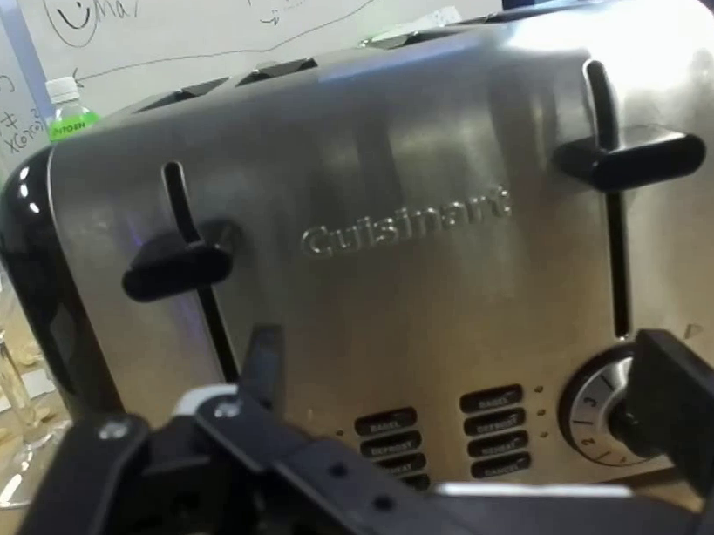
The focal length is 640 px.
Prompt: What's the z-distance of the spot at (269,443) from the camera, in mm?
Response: 102

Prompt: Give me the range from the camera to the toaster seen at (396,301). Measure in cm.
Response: 22.1

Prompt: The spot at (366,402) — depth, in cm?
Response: 23.6

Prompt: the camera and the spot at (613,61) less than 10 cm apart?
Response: no

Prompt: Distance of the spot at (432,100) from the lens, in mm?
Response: 201

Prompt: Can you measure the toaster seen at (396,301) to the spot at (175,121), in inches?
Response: 3.7

